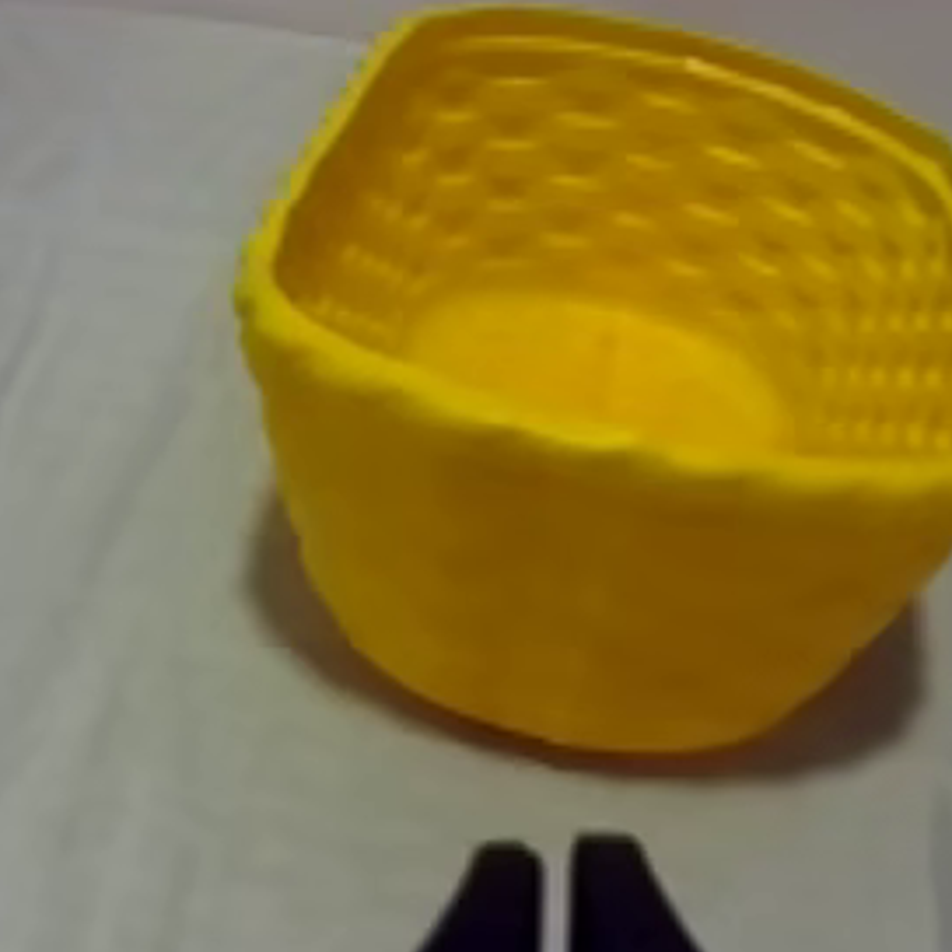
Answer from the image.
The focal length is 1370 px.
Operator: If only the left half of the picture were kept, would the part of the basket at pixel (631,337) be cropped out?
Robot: Yes.
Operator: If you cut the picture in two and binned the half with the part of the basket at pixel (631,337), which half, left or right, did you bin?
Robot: Right.
